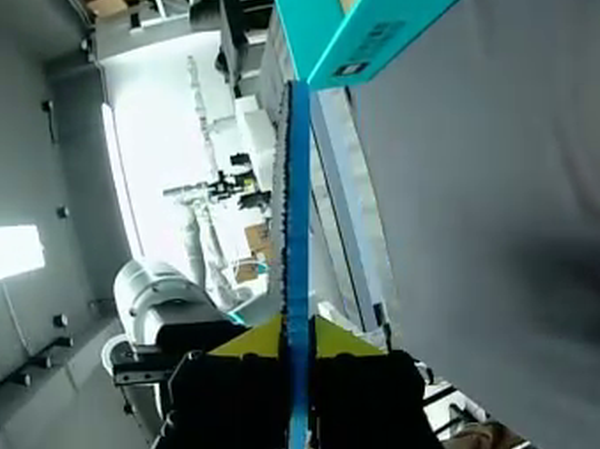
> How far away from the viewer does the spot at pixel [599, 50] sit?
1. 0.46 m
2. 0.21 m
2
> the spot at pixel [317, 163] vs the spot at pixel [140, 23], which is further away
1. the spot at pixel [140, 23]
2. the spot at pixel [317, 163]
1
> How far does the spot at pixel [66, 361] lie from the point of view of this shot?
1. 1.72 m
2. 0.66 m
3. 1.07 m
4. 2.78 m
4
